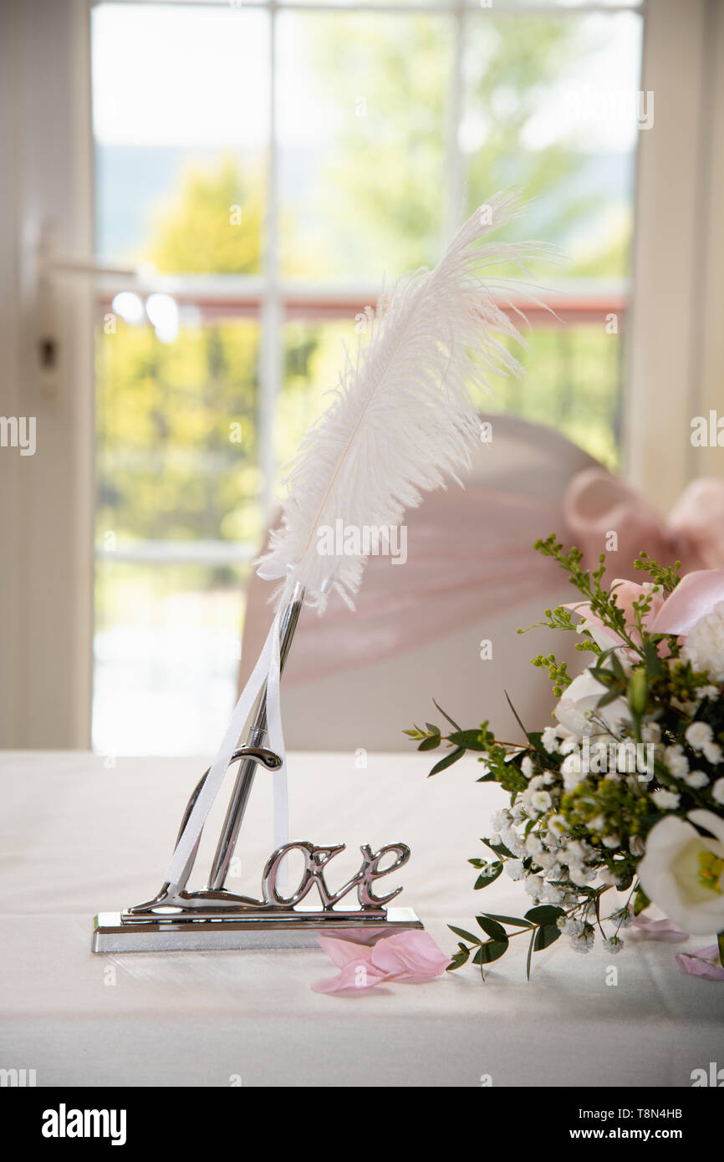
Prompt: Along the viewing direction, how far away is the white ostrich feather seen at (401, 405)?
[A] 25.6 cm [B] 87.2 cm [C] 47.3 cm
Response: B

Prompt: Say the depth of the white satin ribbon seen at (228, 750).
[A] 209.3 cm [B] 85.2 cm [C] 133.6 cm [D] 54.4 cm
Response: B

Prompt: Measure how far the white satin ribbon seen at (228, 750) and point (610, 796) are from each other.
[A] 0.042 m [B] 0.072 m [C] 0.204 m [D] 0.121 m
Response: C

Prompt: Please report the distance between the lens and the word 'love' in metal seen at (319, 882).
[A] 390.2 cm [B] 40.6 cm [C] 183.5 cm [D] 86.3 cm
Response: D

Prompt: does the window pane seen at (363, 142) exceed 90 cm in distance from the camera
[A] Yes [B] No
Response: A

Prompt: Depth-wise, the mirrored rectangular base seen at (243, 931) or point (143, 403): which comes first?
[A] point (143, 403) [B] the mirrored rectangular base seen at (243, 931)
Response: B

